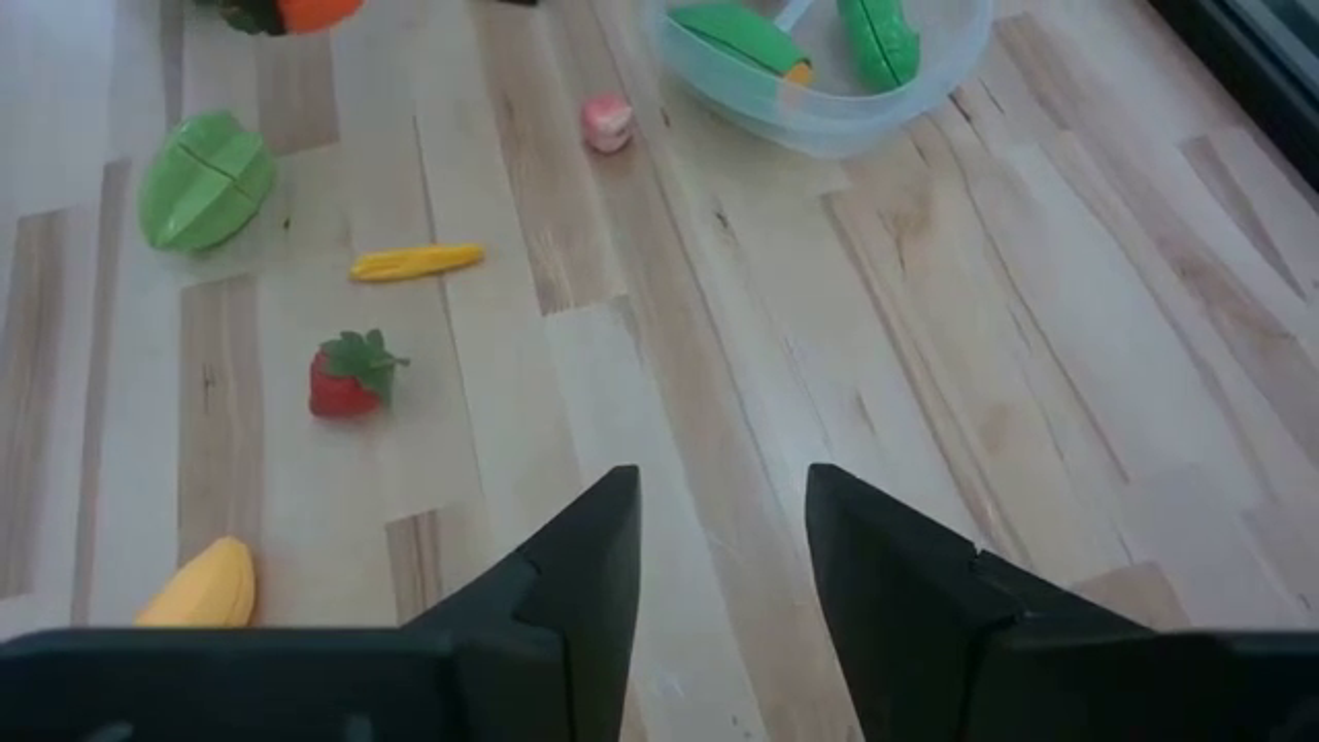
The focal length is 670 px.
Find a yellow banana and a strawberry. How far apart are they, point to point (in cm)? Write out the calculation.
Yellow banana: pixel (419, 260), depth ≈ 33.8 cm
Strawberry: pixel (355, 363), depth ≈ 29.2 cm
Offset in the image plane ≈ 5.4 cm
Depth offset = 33.8 − 29.2 = 4.6 cm
Straight-line distance = √(offset in the image plane² + depth offset²) = √(5.4² + 4.6²) = 7.1 cm
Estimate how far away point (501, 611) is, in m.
0.06
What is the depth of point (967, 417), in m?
0.30
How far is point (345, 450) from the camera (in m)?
0.30
